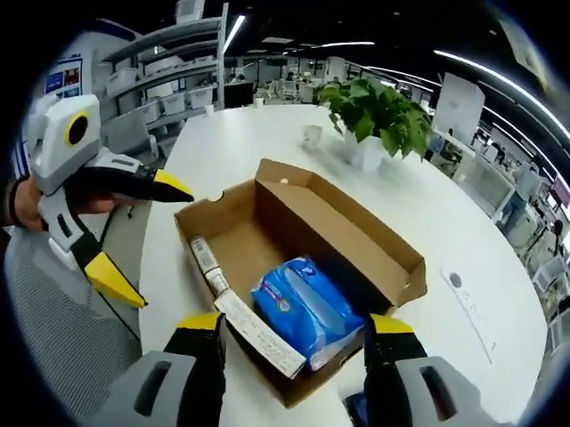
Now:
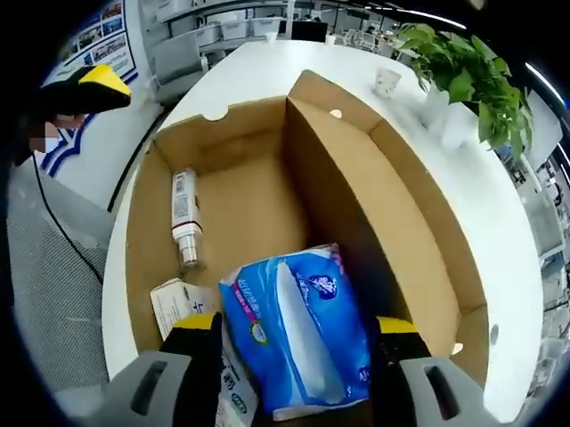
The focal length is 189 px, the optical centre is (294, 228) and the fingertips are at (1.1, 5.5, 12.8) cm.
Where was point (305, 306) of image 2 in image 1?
[304, 283]
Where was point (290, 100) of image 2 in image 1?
[258, 181]
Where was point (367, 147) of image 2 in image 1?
[309, 196]
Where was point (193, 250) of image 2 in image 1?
[224, 282]
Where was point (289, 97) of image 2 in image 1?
[256, 179]
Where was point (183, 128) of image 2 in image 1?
[194, 209]
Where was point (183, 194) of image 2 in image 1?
[205, 251]
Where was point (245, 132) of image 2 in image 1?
[233, 206]
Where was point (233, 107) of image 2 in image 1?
[226, 191]
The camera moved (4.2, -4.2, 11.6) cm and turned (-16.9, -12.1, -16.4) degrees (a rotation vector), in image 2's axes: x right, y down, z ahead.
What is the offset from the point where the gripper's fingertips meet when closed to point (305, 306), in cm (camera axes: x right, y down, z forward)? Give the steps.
Same point in image 1: (304, 283)
Lens distortion: small
With the camera's turn undone = (304, 283) rotated by (16.9, 12.1, 16.4) degrees = (335, 233)
Shift in y = 233 - 306 = -73 px
Pixels from centre = 233 - 228 = 5 px
Depth = (focal length · move down - pixels from centre · move ahead) / shift = (189 · (-4.2) - 5 · 11.6) / (-73) = (-793.8 - 58) / (-73) = -851.8 / (-73) = 11.7 cm
Right of the camera ≈ 0.7 cm
Down from the camera ≈ 5.1 cm
Offset = (right, down, depth) - fingertips = (0.7, 5.1, 11.7) - (1.1, 5.5, 12.8) = (-0.4, -0.4, -1.1) cm
Between the fingers? yes
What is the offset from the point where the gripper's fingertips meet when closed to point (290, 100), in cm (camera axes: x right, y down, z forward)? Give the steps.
Same point in image 1: (258, 181)
Lens distortion: significant, but it mostly cancels in the depth
With the camera's turn undone = (258, 181) rotated by (16.9, 12.1, 16.4) degrees = (321, 113)
Shift in x = 321 - 290 = 31 px
Pixels from centre = 321 - 294 = 27 px
Depth = (focal length · move right - pixels from centre · move ahead) / shift = (189 · 4.2 - 27 · 11.6) / 31 = (793.8 - 313.2) / 31 = 480.6 / 31 = 15.5 cm
Right of the camera ≈ -0.4 cm
Down from the camera ≈ -12.7 cm
Offset = (right, down, depth) - fingertips = (-0.4, -12.7, 15.5) - (1.1, 5.5, 12.8) = (-1.5, -18.2, 2.7) cm
Between the fingers? no
